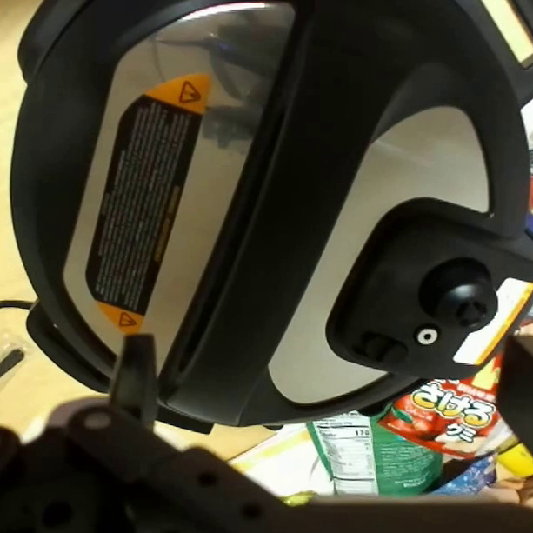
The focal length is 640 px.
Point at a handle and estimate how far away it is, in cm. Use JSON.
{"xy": [531, 11], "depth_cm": 29.3}
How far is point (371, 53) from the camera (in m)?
0.247
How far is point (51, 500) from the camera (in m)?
0.112
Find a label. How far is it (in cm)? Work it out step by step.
Pixel: (160, 120)
Edge pixels: (105, 187), (178, 207)
Span in pixels = √((178 − 105)² + (207 − 187)²) = 76 px
True span ≈ 3.5 cm
Distance = focal length × true span ÷ span in pixels = 640 × 3.5 ÷ 76 = 29.5 cm
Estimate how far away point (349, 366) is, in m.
0.336
